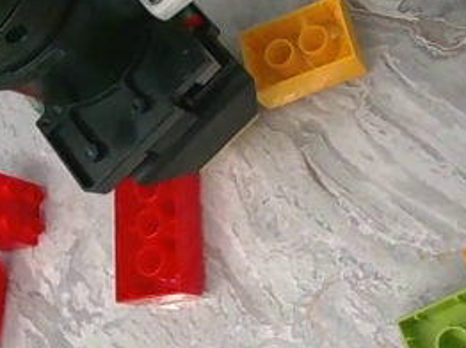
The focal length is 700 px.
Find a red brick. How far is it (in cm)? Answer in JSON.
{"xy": [159, 237], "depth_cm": 29.3}
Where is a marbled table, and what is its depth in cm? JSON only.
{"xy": [443, 157], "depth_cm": 28.3}
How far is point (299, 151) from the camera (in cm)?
30.6
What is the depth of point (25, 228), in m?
0.327
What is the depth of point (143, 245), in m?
0.294
